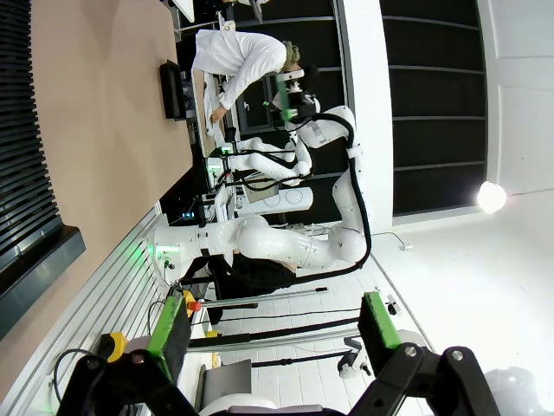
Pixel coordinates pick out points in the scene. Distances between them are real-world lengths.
* **est. distance point (345,163) to point (408,312):** 278 cm.
* **est. distance point (530,302) to point (347,25):** 461 cm.
* **est. distance point (499,122) to point (219,185):** 534 cm.
* **foreground pick, point (530,302) vs point (499,122):** Point (530,302).
* **point (347,25) observed depth:** 402 cm.
* **z offset point (345,163) from point (479,302):** 196 cm.
